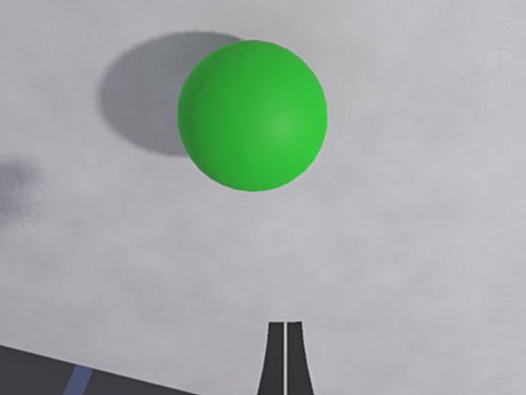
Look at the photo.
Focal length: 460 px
<question>gripper axis vs the ball: inside 20 millimetres? (Y/N)</question>
<answer>N</answer>
<question>Tell me how far into the scene the ball sits, measured from the camera.</question>
<answer>171 millimetres</answer>
<question>Measured only along the gripper's pointing direction, how far away from the fingertips is the surface at (368, 302)?</question>
<answer>130 millimetres</answer>
